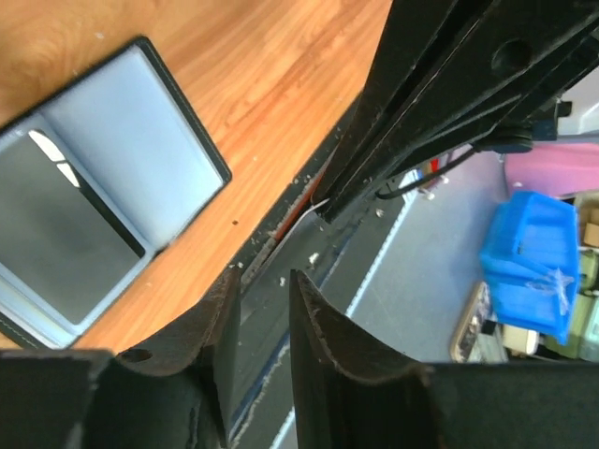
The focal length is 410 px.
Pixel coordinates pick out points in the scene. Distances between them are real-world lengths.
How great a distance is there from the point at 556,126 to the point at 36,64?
0.40m

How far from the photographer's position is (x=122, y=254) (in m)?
0.21

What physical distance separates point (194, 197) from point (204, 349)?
0.18 meters

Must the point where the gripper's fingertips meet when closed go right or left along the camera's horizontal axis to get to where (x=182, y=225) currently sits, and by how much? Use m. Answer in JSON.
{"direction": "left", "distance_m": 0.059}

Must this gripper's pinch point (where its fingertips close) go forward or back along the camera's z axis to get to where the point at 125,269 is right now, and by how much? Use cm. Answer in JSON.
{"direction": "forward", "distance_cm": 6.7}

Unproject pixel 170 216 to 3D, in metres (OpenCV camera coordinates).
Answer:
(-0.077, -0.005, 0.236)

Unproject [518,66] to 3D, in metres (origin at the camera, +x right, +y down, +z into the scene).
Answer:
(0.056, -0.041, 0.109)

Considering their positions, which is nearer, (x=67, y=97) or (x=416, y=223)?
(x=67, y=97)

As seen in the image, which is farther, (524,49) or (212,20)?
(212,20)

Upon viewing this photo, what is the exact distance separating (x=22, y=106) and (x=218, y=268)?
0.15m

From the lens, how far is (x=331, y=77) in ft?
1.18

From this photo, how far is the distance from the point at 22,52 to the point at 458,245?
0.59m

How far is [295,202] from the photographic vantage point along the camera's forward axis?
0.34 meters

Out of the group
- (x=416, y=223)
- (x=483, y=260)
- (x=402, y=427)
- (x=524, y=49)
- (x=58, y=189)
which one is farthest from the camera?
(x=483, y=260)

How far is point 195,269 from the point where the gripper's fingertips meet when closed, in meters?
0.13

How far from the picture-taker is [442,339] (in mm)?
618

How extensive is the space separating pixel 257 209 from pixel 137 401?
0.27 metres

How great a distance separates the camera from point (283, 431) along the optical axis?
0.35m

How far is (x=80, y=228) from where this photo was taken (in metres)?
0.20

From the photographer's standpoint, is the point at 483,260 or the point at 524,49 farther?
the point at 483,260

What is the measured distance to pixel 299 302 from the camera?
0.365 feet

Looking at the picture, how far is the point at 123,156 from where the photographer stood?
21.0cm

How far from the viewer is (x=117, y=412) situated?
0.110 feet

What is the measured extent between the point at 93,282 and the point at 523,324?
0.77 metres

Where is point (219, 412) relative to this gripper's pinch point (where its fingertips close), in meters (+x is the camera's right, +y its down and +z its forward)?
(-0.003, 0.018, -0.071)

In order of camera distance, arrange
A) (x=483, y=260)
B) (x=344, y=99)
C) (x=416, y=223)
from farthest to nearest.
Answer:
(x=483, y=260)
(x=416, y=223)
(x=344, y=99)

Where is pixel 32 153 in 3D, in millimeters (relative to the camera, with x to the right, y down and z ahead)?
(-123, -33, 177)
